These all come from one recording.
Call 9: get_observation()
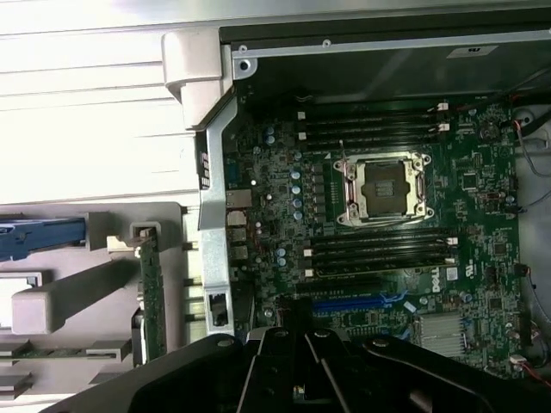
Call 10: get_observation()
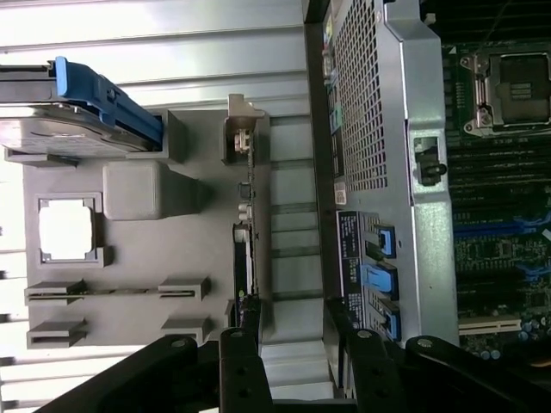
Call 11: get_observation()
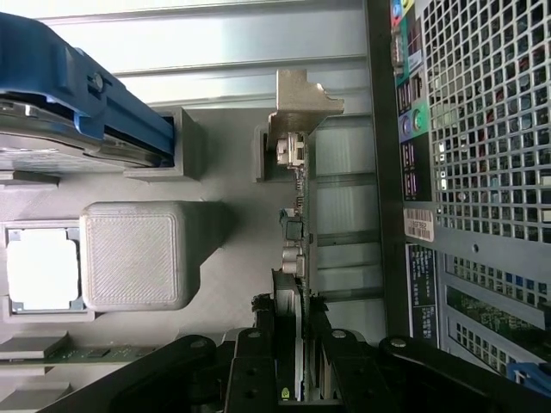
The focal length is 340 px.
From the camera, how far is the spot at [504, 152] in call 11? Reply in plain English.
Close to 0.122 metres.
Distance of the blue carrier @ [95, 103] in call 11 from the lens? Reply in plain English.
The blue carrier @ [95, 103] in call 11 sits about 0.100 metres away.
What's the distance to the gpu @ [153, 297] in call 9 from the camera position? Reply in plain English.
The camera is 0.312 metres from the gpu @ [153, 297] in call 9.
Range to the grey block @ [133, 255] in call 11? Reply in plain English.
Depth: 0.086 metres.
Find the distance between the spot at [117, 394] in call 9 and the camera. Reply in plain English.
Roughly 0.076 metres.
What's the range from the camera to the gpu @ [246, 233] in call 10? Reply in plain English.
0.230 metres, roughly.
